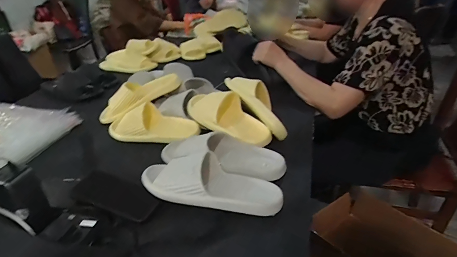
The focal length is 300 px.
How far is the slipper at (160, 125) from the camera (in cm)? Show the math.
Edges: (109, 126), (200, 129)
Actual span across the line of sight ≈ 23.6 cm
Apparent span = √((200 − 109)² + (129 − 126)²) = 91 px
Depth = focal length × actual span ÷ apparent span = 300 × 23.6 ÷ 91 = 77.8 cm
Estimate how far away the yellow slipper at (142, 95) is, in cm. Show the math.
Edges: (99, 118), (178, 76)
Actual span across the line of sight ≈ 24.9 cm
Apparent span = √((178 − 99)² + (118 − 76)²) = 89 px
Depth = focal length × actual span ÷ apparent span = 300 × 24.9 ÷ 89 = 83.9 cm
